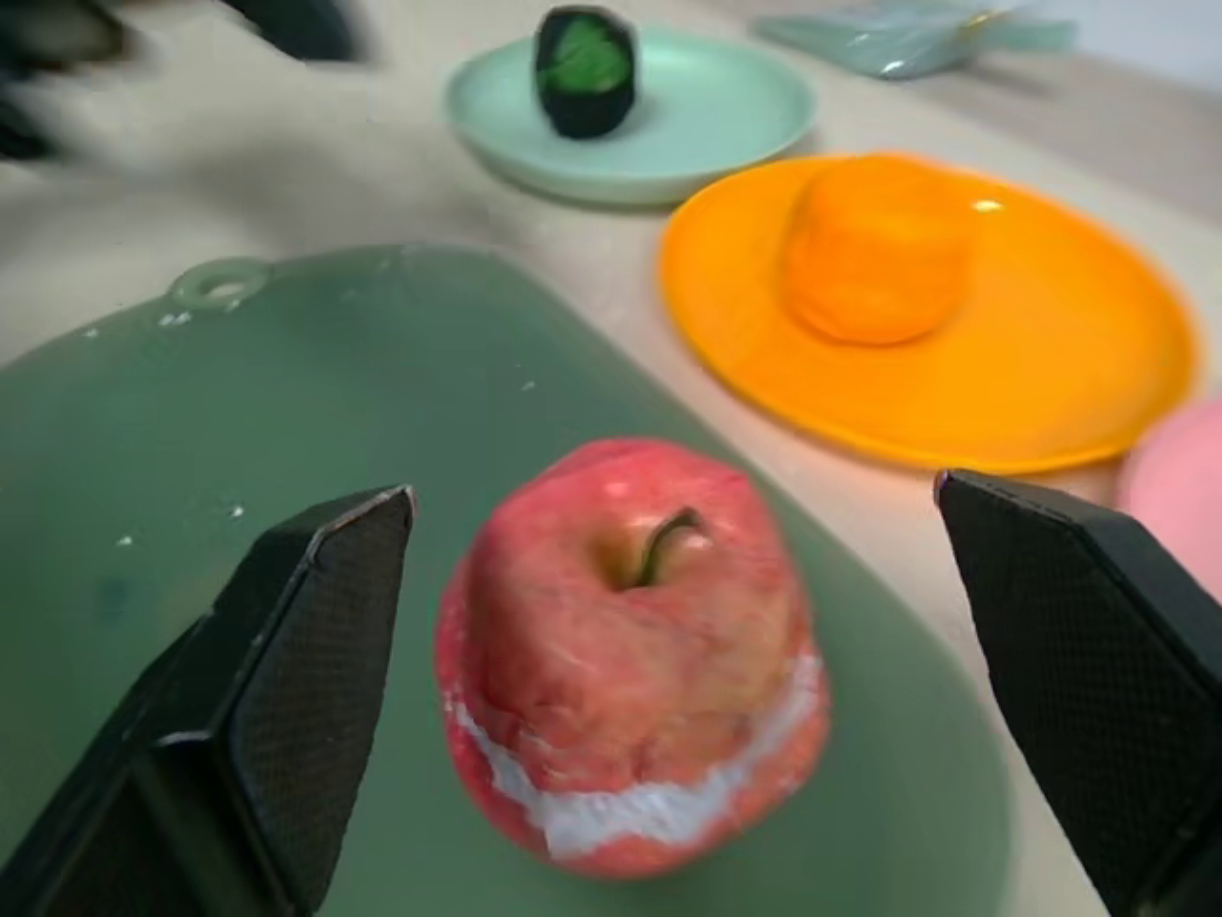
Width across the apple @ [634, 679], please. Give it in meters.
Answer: 0.07
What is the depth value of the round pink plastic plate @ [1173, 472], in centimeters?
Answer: 23
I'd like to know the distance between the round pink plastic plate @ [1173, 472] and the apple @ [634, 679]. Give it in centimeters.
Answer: 21
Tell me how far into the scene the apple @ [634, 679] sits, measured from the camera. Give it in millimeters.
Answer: 115
